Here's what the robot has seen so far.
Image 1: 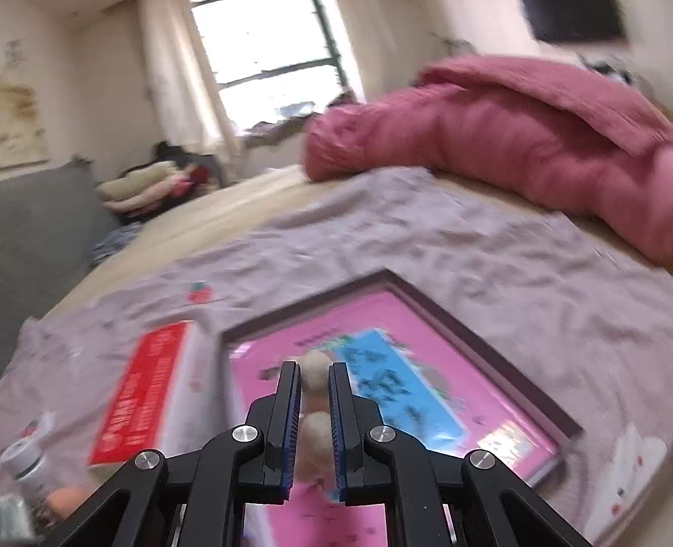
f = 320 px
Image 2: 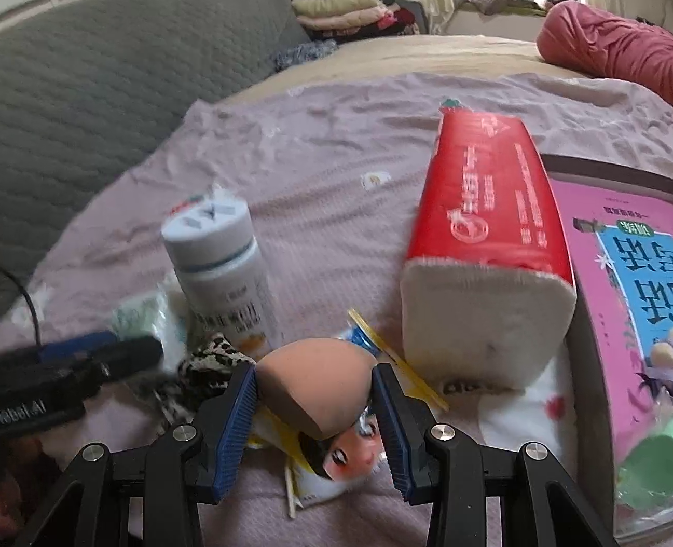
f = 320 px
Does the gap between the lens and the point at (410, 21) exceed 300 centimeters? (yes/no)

no

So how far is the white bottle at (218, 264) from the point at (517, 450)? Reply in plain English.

About 18 centimeters.

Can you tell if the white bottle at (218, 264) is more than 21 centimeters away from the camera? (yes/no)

no

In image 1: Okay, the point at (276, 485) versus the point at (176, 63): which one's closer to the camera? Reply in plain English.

Looks like the point at (276, 485).

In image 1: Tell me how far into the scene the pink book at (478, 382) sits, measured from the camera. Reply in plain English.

That's 25 centimeters.

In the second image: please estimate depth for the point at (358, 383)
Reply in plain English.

11 centimeters or so.

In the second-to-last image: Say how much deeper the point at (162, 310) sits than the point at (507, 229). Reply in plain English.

Roughly 11 centimeters.

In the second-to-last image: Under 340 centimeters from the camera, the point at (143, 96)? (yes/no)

yes

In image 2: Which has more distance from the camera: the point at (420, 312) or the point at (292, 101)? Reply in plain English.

The point at (292, 101) is deeper.

